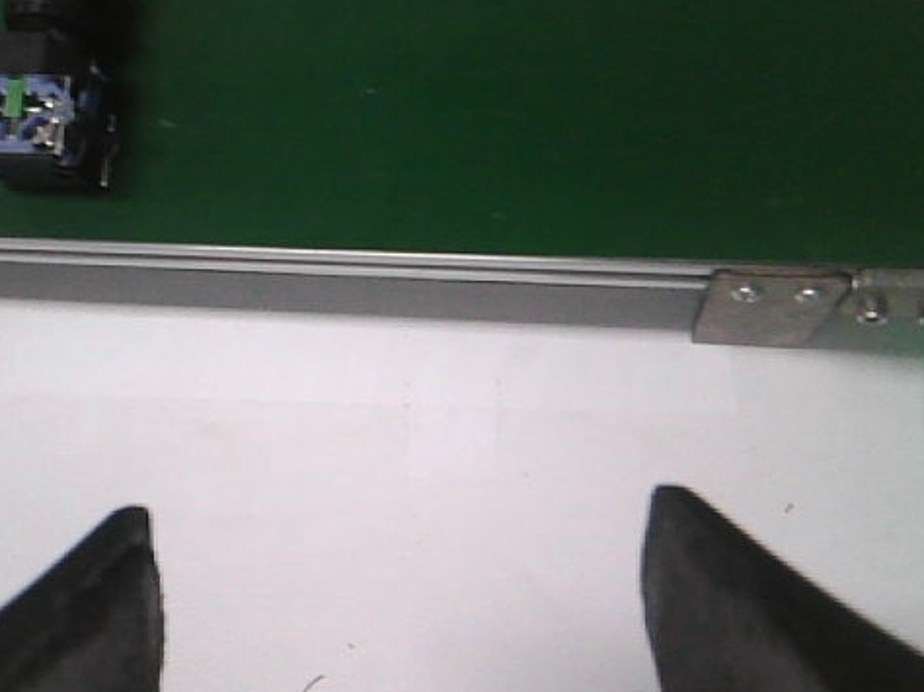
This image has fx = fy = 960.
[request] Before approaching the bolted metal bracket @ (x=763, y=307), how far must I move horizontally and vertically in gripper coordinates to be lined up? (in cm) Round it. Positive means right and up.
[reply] 10, -2
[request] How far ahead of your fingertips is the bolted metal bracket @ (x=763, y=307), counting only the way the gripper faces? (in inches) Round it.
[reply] 6
